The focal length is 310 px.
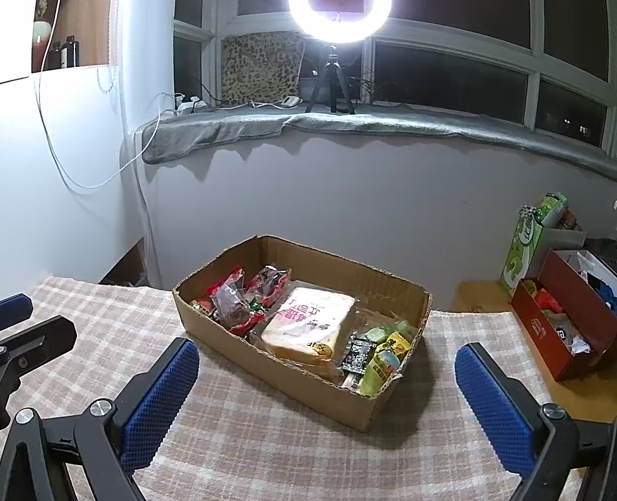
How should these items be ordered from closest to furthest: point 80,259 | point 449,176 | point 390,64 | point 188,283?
point 188,283 < point 80,259 < point 449,176 < point 390,64

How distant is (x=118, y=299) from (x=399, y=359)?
397mm

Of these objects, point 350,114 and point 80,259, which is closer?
point 80,259

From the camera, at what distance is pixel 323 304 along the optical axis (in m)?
0.346

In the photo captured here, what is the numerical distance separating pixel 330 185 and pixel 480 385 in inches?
27.10

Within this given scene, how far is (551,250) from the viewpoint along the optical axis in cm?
62.1

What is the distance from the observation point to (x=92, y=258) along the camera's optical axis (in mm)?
630

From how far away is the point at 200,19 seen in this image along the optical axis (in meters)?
1.086

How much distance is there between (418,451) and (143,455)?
0.247m

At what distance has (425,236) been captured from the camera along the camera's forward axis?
0.787 metres

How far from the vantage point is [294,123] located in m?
0.671

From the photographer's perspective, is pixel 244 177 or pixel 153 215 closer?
pixel 244 177

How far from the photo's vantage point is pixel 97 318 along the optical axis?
1.208 feet

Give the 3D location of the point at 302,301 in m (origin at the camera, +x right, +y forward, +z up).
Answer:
(-0.006, 0.344, -0.057)

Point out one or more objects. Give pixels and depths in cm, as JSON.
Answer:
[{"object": "green carton", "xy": [528, 246], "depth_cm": 68.9}, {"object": "checked tablecloth", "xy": [273, 481], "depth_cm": 20.5}, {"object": "open cardboard box", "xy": [242, 344], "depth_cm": 27.1}, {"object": "wrapped bread loaf", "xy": [311, 327], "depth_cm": 31.6}]

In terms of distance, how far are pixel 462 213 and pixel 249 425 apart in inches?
28.37

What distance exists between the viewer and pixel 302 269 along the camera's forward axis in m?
0.425

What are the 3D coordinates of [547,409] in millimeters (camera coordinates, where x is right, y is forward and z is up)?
(66, 60, -45)
